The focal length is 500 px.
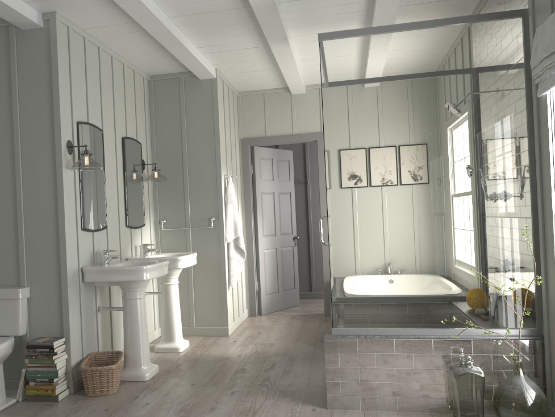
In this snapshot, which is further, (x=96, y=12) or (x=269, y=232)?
(x=269, y=232)

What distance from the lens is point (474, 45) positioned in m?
3.10

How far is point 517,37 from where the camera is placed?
121 inches

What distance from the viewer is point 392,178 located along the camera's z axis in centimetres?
316

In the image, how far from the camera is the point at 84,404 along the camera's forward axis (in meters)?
3.32

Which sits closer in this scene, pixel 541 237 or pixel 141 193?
pixel 541 237

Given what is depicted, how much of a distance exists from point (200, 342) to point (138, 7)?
313 centimetres

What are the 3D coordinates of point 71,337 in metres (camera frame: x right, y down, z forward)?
(-1.50, 0.94, 3.55)

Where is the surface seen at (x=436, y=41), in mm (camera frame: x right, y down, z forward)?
(958, -1005, 3134)

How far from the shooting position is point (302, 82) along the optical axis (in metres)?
5.63

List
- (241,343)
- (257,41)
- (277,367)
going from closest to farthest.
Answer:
(277,367)
(257,41)
(241,343)

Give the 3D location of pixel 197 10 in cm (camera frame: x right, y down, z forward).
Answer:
(-59, -148, 374)

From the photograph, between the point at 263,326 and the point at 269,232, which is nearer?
the point at 263,326

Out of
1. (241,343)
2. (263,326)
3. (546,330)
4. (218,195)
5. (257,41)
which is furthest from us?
(263,326)

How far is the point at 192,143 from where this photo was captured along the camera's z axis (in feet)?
17.2

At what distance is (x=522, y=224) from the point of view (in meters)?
3.06

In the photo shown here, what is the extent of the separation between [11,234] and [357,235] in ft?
8.27

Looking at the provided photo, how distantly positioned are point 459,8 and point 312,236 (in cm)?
397

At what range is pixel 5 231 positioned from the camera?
3.62 metres

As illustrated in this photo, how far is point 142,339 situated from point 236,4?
2.63m

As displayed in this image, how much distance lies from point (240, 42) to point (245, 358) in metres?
2.79

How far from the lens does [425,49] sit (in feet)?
10.3

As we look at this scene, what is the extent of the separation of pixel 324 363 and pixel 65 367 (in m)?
2.02
